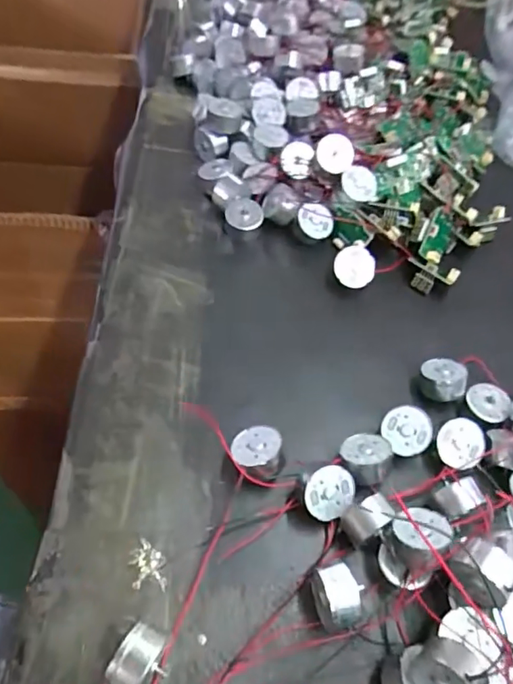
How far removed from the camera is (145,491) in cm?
23.5

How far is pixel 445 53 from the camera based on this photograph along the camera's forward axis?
423 mm

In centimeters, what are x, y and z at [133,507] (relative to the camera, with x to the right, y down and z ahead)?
(-5.4, 7.3, 23.1)

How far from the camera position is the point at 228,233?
33.6 cm

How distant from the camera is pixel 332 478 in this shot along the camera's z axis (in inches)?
8.87

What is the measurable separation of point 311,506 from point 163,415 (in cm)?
8.3

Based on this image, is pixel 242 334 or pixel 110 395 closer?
pixel 110 395

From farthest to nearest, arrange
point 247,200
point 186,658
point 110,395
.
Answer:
point 247,200 → point 110,395 → point 186,658

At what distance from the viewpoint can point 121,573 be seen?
0.214 m

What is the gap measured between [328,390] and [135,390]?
0.104 meters

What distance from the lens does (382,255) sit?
13.06 inches

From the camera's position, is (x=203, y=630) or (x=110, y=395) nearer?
(x=203, y=630)

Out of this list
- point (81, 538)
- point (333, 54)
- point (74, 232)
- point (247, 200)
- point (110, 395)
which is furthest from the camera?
point (74, 232)

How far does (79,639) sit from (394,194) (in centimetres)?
30.0

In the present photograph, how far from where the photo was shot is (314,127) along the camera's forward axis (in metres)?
0.381

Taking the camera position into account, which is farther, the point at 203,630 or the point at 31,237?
the point at 31,237

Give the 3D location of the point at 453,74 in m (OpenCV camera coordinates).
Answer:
(0.159, -0.215, 0.423)

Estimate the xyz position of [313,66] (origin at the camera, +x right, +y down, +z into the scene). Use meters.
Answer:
(0.045, -0.210, 0.407)

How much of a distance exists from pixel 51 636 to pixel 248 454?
102 millimetres

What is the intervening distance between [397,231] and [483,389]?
11.7cm

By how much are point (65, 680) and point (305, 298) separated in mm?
221

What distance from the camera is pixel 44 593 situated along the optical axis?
7.99 inches

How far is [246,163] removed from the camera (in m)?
0.359
